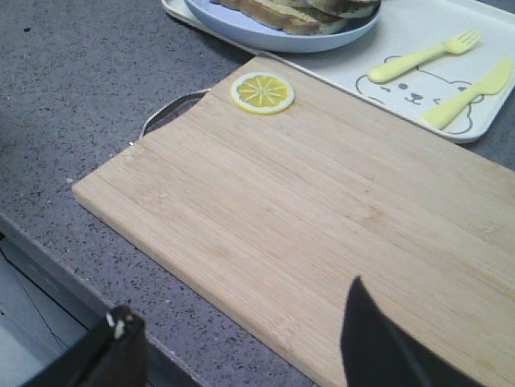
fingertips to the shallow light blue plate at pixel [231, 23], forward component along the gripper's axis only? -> Something like 37.9 centimetres.
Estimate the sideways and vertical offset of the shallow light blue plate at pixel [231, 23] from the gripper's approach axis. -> It's 0.6 centimetres left and 8.6 centimetres up in the gripper's frame.
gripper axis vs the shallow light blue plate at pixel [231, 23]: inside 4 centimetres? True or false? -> False.
